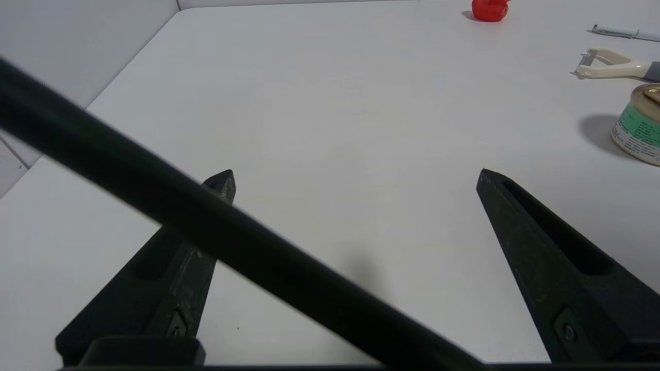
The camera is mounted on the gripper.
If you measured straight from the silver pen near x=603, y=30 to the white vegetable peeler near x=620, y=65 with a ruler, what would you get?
0.120 m
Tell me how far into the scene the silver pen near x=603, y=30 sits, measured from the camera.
0.421 m
